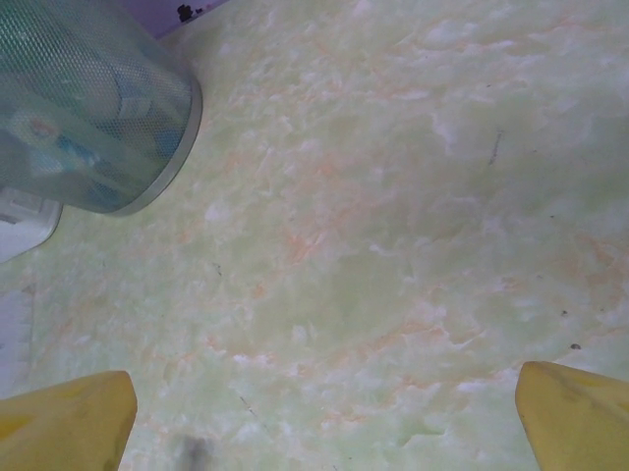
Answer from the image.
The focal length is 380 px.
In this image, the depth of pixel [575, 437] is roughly 7.2 cm.
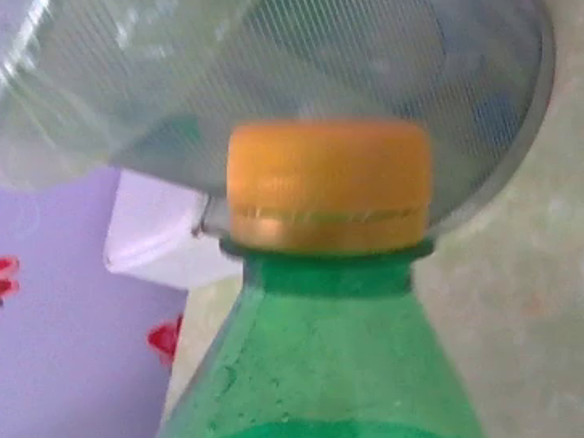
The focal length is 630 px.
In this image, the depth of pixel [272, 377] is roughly 8.5 cm.
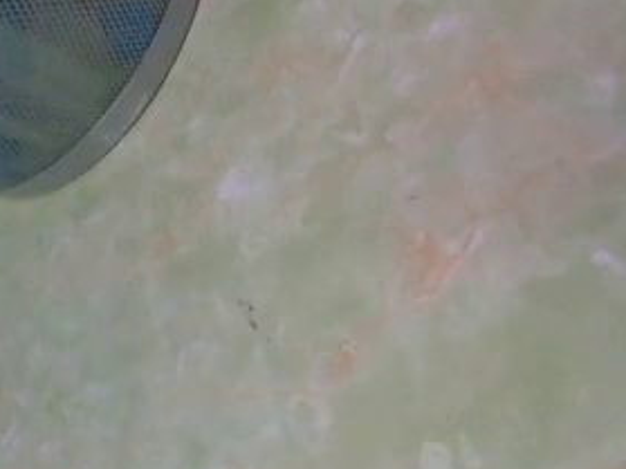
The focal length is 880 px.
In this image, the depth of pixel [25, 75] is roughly 41.7 cm.
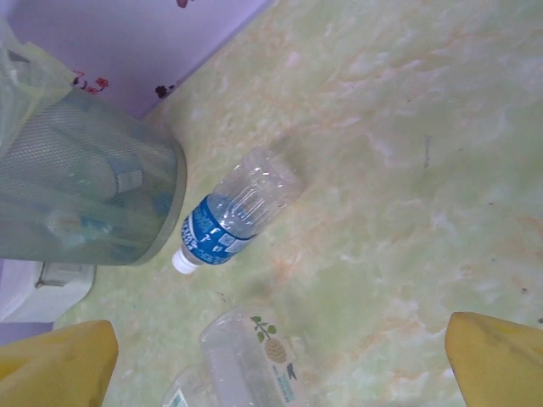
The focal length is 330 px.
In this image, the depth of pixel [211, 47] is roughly 54.1 cm.
